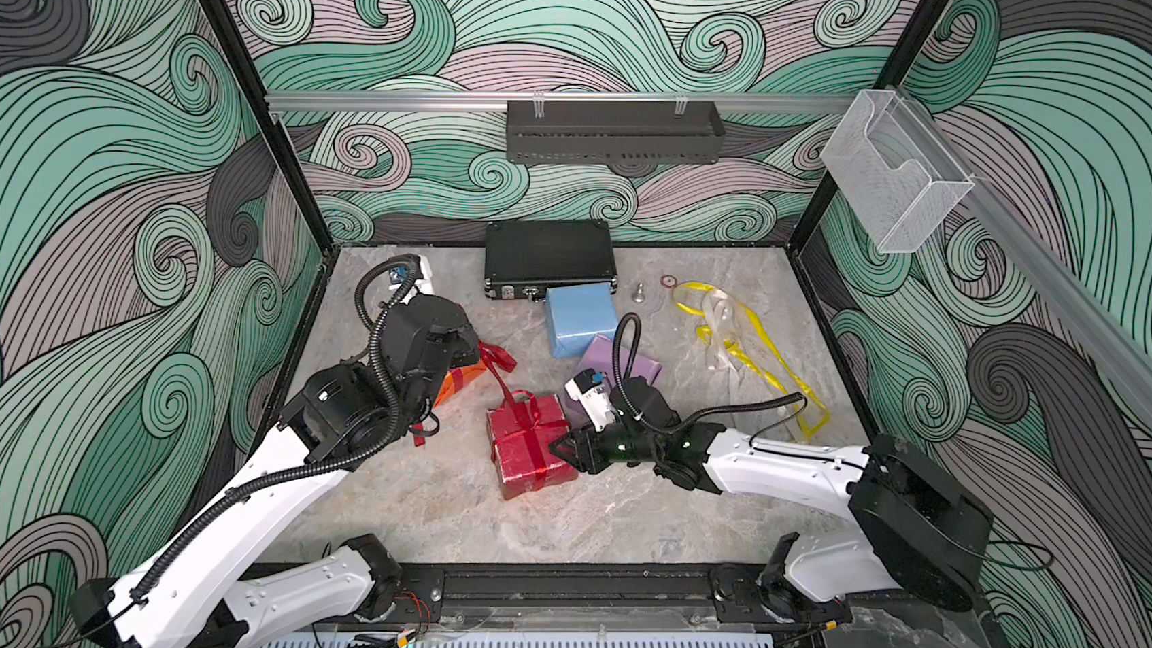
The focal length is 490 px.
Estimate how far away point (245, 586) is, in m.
0.503
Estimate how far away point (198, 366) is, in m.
0.823
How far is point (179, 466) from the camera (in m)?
0.777
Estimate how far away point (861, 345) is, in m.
1.040
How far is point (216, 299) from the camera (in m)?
0.867
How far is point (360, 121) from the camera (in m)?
1.027
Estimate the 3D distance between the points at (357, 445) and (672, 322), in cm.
80.9
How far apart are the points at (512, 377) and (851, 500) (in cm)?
64.6
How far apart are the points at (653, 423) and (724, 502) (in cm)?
32.1
